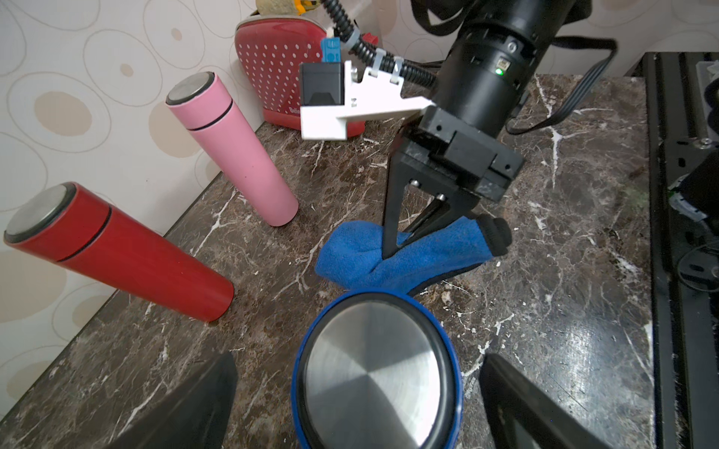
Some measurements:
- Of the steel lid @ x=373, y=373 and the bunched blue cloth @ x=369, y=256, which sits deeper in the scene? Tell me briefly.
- The bunched blue cloth is deeper.
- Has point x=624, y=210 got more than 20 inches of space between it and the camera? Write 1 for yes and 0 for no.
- 0
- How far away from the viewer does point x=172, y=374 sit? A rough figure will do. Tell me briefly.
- About 14 inches from the camera.
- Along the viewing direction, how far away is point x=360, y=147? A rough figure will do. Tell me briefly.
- About 20 inches.
